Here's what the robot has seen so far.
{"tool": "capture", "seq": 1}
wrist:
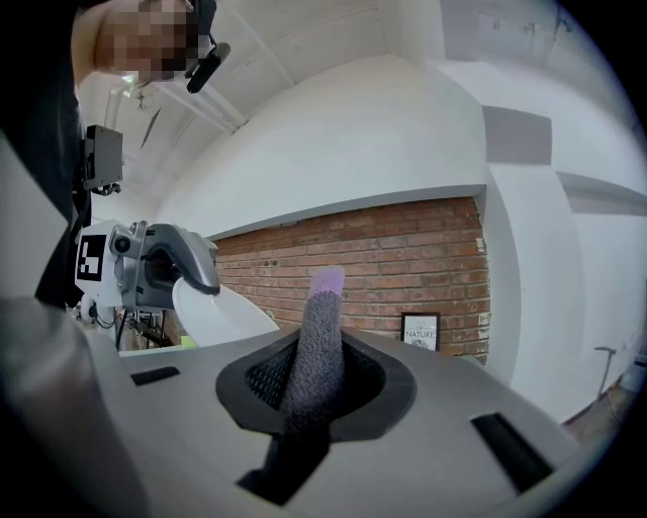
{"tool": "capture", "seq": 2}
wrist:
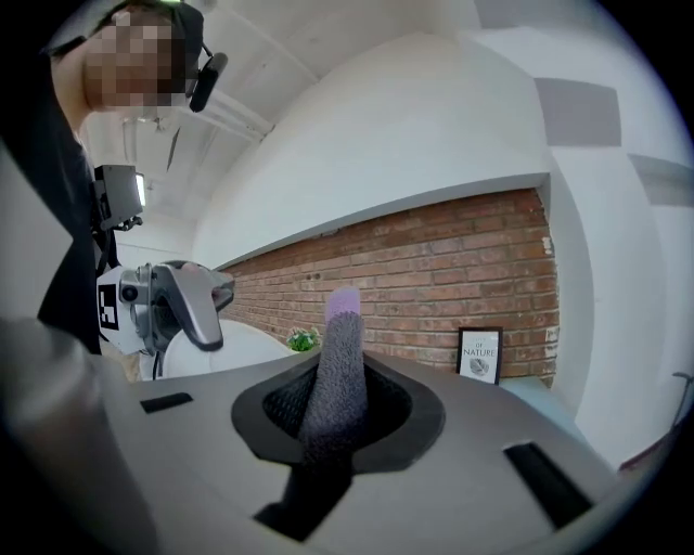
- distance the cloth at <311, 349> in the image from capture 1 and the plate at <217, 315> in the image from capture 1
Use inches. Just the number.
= 3
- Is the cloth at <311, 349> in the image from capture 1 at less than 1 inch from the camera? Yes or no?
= no
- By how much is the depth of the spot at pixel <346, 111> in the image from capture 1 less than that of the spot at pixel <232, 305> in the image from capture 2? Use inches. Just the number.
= 36
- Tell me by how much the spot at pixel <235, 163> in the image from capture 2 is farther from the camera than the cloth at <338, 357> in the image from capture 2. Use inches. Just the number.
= 74
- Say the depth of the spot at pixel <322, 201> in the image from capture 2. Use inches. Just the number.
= 31
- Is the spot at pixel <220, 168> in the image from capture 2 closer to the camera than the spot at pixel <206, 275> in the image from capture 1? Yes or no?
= no
